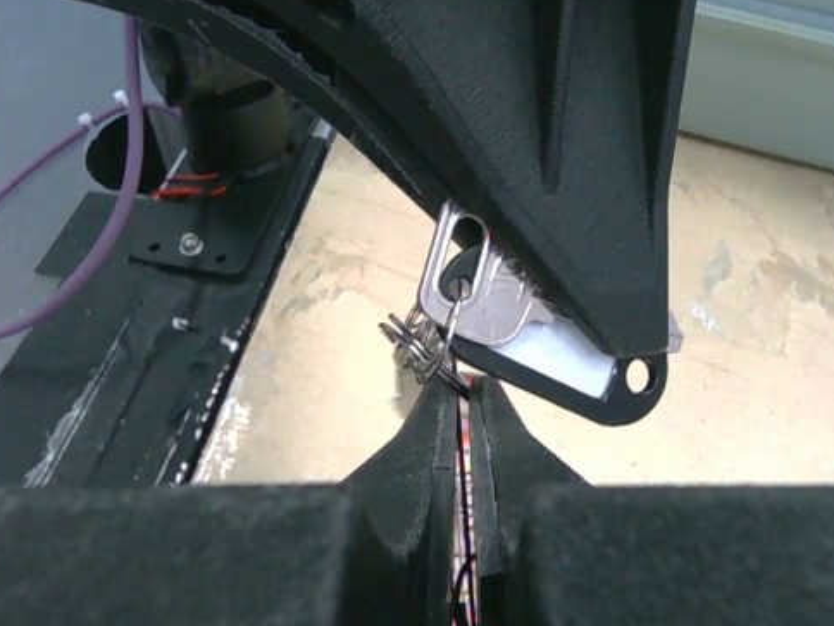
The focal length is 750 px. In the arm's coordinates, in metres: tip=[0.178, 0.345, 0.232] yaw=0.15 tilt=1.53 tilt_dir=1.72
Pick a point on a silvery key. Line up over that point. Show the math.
Silvery key: pixel (490, 304)
Going straight down, the gripper lands at: (464, 368)
Offset right in the picture ≈ 0.003 m
Offset up in the picture ≈ -0.005 m (measured parallel to the ground, though from here the point appears above the landing spot)
Picture right, in the arm's axes = (cos(yaw), sin(yaw)) = (cos(0.15), sin(0.15)) = (0.989, 0.149)
Picture up, in the arm's axes = (-sin(yaw), cos(yaw)) = (-0.149, 0.989)
Move = offset right * picture right + offset up * picture up = 0.003 * (0.989, 0.149) + (-0.005) * (-0.149, 0.989) = (0.004, -0.004) m
Goal = tip + move = (0.178, 0.345) + (0.004, -0.004) = (0.182, 0.341) m
Length of the move = sqrt(0.004^2 + (-0.004)^2) = 0.006 m
Lined up to begin with (within 0.02 m)? 0.006 < 0.02, so yes
